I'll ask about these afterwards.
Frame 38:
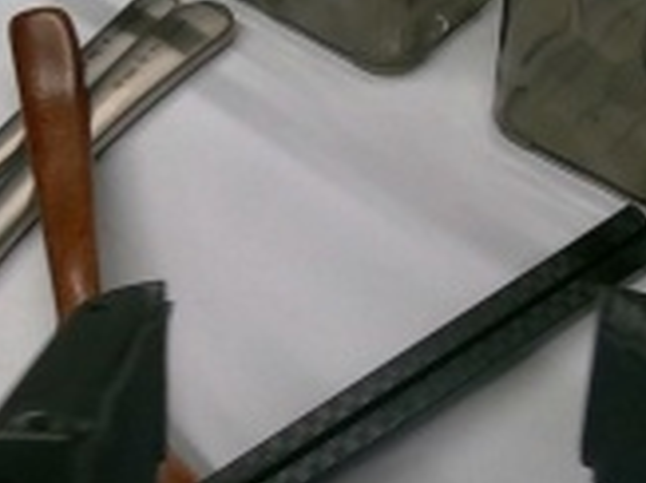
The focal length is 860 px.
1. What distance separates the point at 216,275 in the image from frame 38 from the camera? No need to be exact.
Estimated at 0.18 meters.
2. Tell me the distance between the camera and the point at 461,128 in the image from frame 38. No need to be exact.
About 0.20 meters from the camera.
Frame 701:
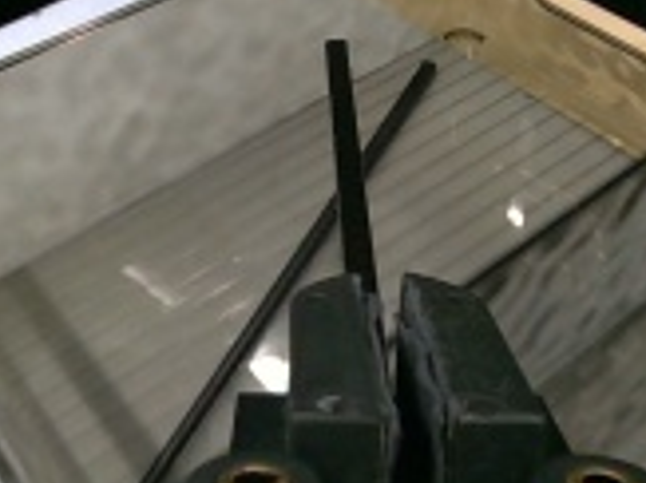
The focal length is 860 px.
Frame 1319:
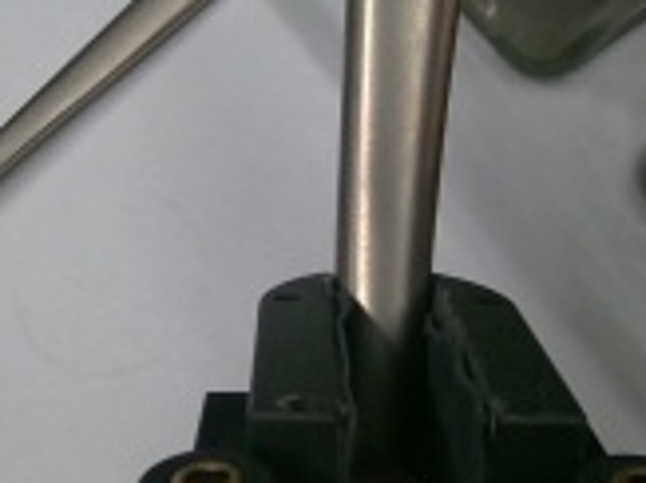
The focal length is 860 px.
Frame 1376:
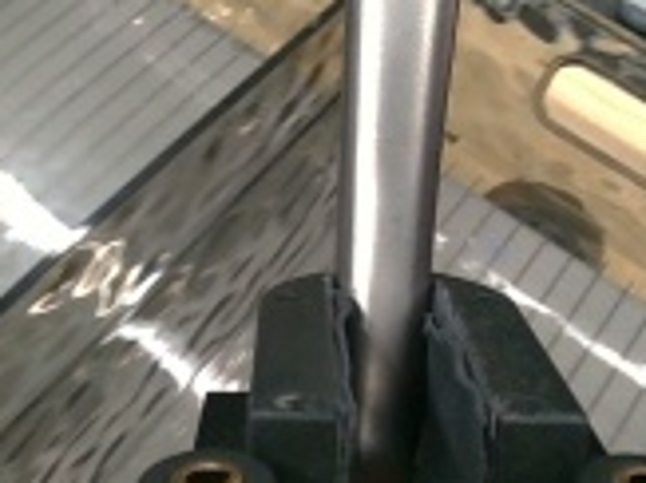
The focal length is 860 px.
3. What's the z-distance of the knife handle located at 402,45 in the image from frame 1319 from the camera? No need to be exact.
Its depth is about 0.09 meters.
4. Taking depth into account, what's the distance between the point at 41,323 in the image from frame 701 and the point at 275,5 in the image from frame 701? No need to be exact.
Roughly 0.14 meters.
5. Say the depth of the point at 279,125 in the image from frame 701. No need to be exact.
Looks like 0.35 meters.
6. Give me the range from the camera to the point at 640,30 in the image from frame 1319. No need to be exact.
The camera is 0.18 meters from the point at 640,30 in the image from frame 1319.
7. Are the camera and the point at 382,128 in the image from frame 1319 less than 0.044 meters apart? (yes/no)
no
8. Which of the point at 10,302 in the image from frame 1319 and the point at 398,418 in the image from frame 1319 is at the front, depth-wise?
Pretty sure it's the point at 398,418 in the image from frame 1319.
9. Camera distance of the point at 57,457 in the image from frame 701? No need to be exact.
About 0.25 meters from the camera.
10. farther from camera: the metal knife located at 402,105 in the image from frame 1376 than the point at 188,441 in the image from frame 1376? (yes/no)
no
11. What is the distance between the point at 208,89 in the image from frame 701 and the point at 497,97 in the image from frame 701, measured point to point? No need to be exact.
Roughly 0.12 meters.
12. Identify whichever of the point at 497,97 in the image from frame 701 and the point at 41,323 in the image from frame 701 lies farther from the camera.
The farther one is the point at 497,97 in the image from frame 701.
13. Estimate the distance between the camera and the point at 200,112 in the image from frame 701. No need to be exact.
It's roughly 0.32 meters from the lens.
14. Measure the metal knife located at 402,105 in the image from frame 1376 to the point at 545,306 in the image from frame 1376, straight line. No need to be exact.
approx 0.21 meters
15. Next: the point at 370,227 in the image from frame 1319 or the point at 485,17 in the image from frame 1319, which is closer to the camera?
The point at 370,227 in the image from frame 1319, by the look of it.
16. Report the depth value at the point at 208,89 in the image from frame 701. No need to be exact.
I'd say 0.32 meters.
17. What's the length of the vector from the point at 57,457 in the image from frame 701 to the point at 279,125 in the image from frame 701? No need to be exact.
roughly 0.16 meters
